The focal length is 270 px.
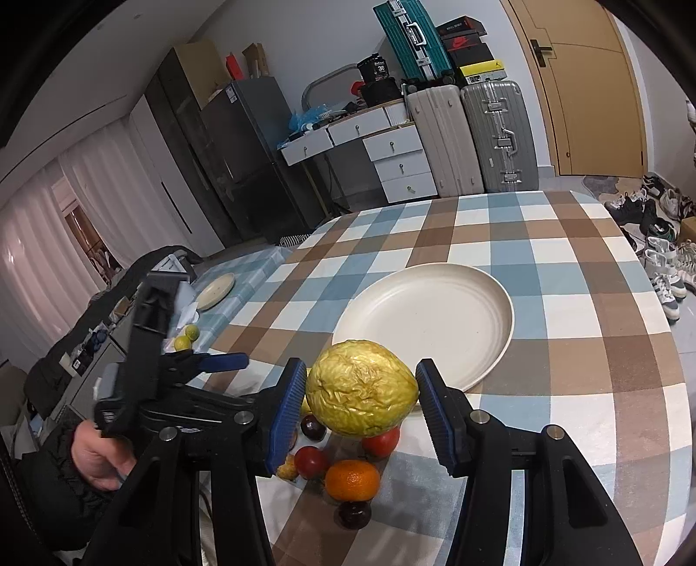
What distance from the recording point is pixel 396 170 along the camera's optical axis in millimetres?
1552

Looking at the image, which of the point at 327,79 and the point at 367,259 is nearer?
the point at 367,259

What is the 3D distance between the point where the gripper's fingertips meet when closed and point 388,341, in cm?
17.4

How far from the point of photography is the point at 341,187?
7.073 ft

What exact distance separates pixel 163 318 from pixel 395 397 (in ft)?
0.508

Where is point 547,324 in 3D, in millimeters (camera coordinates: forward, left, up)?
(232, -197, -24)

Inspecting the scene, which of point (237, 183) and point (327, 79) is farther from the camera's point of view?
point (237, 183)

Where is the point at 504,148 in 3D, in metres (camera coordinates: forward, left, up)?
(1.151, -0.799, 0.849)

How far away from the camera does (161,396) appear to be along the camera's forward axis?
13.6 cm

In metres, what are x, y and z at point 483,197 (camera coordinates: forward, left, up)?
(0.506, -0.265, 0.225)

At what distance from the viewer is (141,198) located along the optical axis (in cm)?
217.9

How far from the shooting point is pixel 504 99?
948 mm

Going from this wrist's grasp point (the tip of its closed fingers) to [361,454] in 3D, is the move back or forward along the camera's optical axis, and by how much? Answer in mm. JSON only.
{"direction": "forward", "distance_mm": 81}

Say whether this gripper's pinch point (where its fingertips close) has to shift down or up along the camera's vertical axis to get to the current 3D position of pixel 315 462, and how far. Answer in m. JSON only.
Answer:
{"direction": "down", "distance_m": 0.099}

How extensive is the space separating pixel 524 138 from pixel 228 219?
8.825 ft

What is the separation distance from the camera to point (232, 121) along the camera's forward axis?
5.077 ft

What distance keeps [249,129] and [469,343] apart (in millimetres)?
2093

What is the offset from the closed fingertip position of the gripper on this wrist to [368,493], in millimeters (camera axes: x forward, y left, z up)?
(28, -5, -103)

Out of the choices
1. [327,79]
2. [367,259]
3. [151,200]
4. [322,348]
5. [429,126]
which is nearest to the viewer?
[322,348]

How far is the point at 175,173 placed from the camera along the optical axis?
2.193 m

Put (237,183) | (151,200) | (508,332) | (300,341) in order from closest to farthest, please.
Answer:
(508,332) → (300,341) → (237,183) → (151,200)

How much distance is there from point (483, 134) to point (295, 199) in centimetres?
145.5

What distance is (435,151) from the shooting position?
1.355 meters

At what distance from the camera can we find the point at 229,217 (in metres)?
2.441

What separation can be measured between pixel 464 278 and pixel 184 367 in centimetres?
32.6

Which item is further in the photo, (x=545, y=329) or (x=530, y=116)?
(x=530, y=116)

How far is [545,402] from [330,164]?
2253 mm
